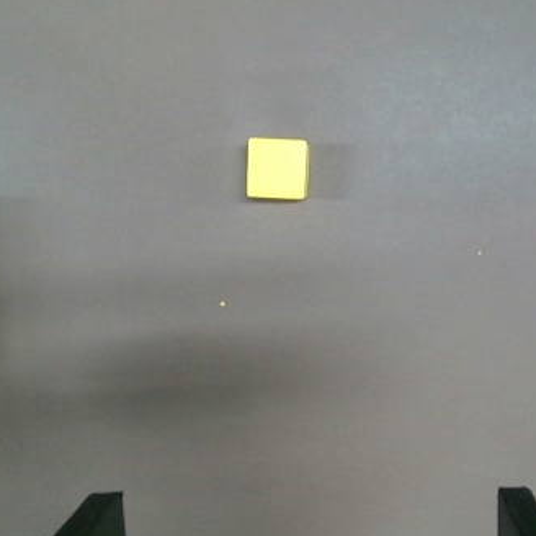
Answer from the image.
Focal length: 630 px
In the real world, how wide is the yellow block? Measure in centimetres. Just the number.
5.4
